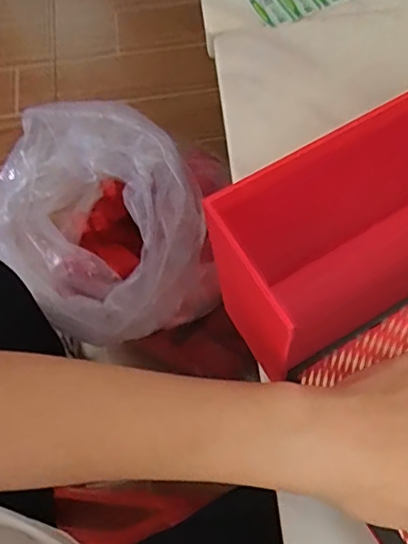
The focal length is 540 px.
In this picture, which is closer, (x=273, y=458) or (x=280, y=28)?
(x=273, y=458)

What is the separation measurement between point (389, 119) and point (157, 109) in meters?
1.227

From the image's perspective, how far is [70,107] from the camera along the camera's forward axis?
862 mm

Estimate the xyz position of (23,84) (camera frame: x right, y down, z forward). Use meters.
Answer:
(-0.441, -0.460, 1.413)

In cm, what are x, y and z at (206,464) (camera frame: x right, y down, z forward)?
(0.2, 8.8, 24.4)

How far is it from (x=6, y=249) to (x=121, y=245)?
23.1cm

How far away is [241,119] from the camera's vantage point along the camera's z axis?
455mm

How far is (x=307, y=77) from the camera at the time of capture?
17.94 inches

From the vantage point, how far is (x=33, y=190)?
93.6 centimetres

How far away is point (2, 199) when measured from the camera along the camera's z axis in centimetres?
90.2

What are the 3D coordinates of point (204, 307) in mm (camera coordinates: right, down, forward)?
(3, 61, 896)

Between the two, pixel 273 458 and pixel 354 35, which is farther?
pixel 354 35

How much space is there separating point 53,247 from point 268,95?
521 mm

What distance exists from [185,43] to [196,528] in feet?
3.885

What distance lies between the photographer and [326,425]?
0.239 meters

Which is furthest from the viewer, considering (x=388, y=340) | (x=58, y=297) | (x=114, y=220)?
(x=114, y=220)

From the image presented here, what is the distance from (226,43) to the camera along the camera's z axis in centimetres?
48.2

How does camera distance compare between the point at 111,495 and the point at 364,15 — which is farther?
the point at 111,495

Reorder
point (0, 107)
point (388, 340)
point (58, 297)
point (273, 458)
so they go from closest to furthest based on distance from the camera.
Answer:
1. point (273, 458)
2. point (388, 340)
3. point (58, 297)
4. point (0, 107)

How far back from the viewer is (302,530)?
316mm

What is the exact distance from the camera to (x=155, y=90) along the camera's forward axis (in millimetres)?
1406

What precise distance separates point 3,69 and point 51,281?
78.6cm

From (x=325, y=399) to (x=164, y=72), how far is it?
4.257 ft
